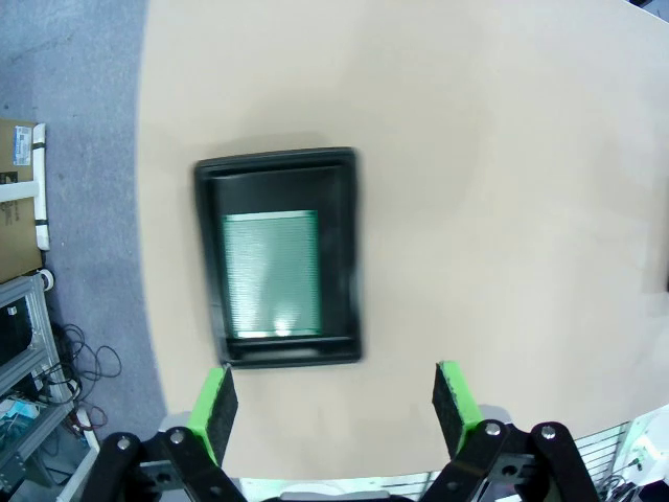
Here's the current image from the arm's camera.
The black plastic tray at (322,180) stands 3.3 centimeters high.
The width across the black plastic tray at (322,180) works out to 12.8 centimeters.
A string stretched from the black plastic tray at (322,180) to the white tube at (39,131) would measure 138.9 centimeters.
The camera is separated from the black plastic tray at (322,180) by 31.8 centimeters.
